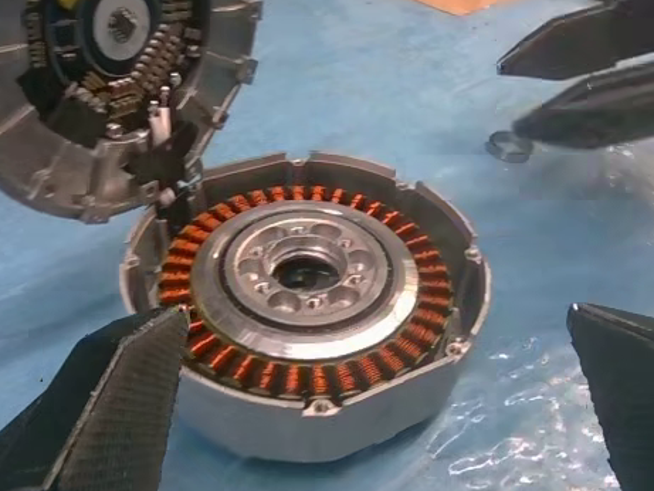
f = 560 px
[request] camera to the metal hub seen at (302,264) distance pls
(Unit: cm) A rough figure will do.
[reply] About 16 cm
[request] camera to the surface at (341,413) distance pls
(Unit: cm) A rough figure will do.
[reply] About 11 cm
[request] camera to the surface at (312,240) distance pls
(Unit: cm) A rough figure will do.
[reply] About 16 cm
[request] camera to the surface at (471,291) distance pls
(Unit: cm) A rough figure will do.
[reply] About 14 cm
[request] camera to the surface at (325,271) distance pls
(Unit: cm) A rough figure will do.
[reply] About 16 cm
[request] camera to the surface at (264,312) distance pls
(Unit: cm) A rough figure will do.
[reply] About 13 cm
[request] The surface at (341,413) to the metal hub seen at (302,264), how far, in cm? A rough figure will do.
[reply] About 6 cm
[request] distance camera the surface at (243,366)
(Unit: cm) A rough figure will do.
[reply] About 12 cm
